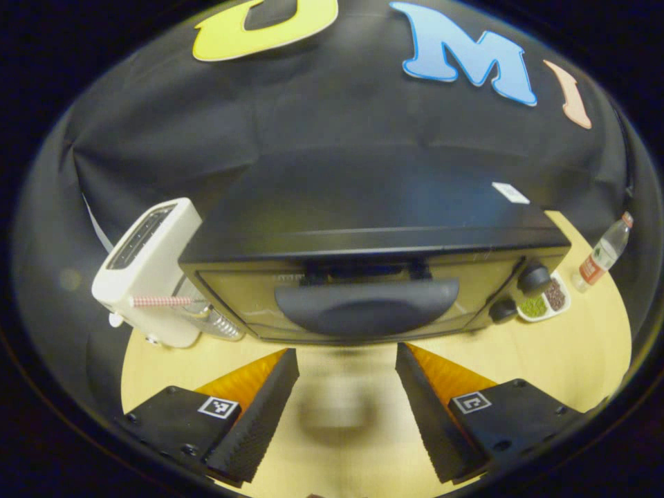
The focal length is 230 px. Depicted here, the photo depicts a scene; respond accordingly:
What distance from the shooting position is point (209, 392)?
76 mm

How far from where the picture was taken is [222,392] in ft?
0.258

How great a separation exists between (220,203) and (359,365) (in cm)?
25.7

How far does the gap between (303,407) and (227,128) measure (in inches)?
22.07

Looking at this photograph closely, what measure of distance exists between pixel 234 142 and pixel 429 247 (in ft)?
1.525

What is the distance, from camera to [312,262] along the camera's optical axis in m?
0.125

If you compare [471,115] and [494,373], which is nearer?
[494,373]

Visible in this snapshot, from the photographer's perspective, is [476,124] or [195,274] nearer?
[195,274]

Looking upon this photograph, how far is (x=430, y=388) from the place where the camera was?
0.266ft

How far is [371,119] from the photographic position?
0.369 m

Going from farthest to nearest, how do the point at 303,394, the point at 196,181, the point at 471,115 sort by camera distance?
1. the point at 196,181
2. the point at 471,115
3. the point at 303,394

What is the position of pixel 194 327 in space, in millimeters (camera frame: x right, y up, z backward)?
(-211, -133, -268)

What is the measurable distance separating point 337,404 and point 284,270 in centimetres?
20.2

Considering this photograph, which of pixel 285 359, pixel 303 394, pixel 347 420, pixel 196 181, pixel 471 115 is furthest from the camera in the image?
pixel 196 181

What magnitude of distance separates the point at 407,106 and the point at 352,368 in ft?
1.710

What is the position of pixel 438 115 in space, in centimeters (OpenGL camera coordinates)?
(22.1, 32.2, -34.6)

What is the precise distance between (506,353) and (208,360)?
1.397ft

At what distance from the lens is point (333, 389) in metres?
0.213

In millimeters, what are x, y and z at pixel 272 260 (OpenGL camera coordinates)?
(-35, -7, -126)

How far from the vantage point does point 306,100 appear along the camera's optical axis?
0.338m

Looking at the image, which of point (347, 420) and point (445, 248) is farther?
point (347, 420)

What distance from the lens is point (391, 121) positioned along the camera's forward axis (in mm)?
370

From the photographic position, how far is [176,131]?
0.343m
